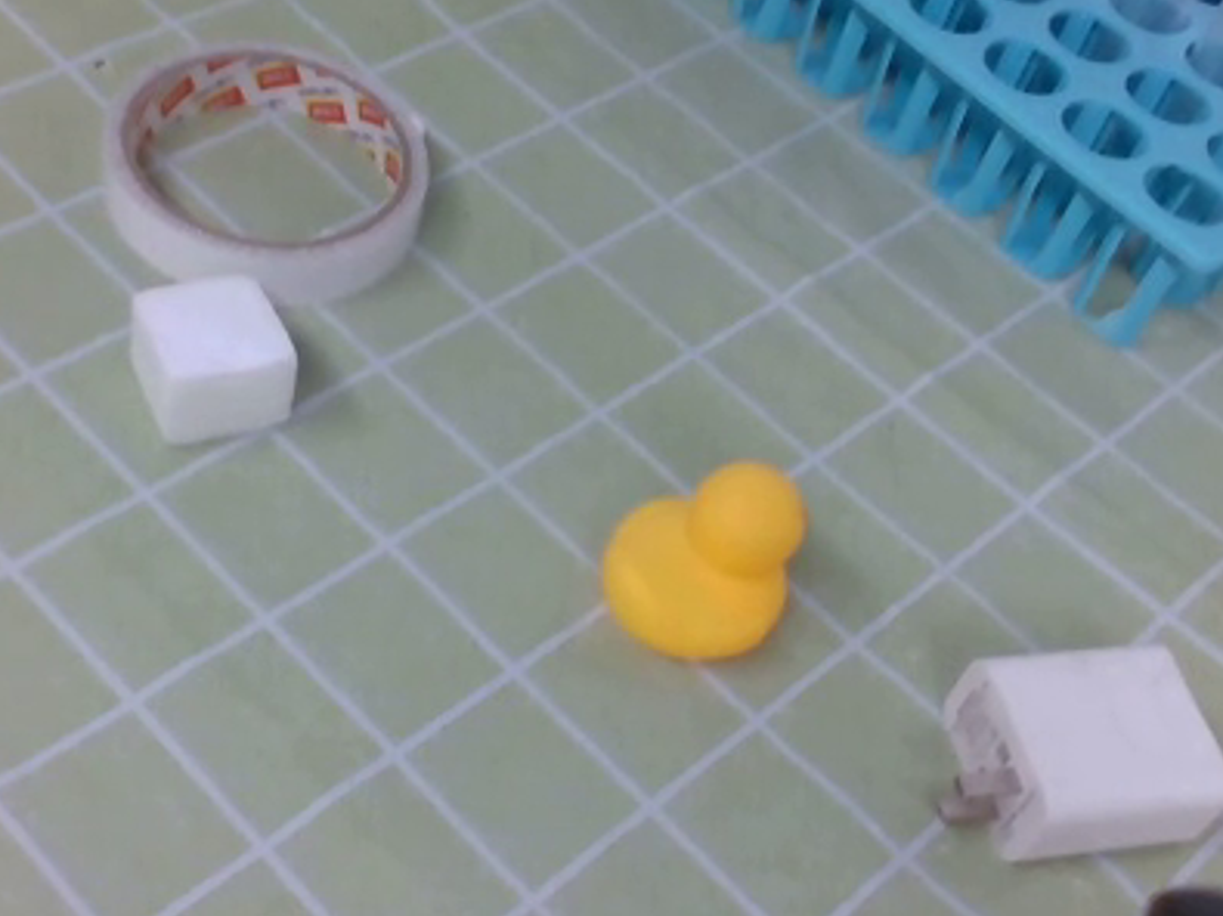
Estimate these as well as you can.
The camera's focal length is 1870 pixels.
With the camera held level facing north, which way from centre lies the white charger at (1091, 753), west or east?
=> east
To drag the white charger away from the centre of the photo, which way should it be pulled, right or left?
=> right
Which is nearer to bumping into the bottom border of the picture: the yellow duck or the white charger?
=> the white charger
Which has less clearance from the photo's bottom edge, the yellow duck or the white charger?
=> the white charger
